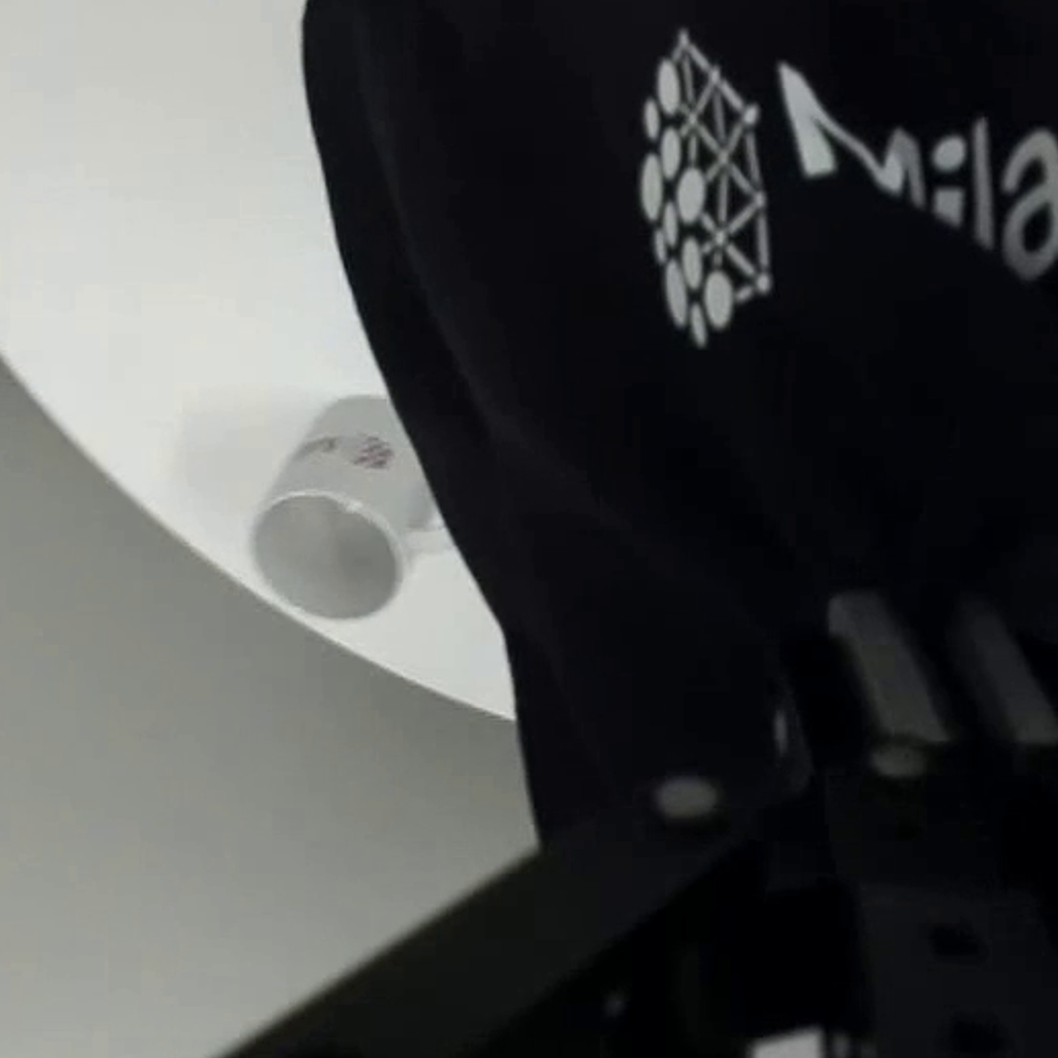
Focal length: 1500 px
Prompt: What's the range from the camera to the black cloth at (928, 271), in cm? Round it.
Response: Looks like 19 centimetres.

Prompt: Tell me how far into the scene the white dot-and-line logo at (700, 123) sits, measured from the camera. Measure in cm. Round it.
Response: Close to 20 centimetres.

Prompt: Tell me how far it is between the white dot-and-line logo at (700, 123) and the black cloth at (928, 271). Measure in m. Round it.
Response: They're about 0.04 metres apart.

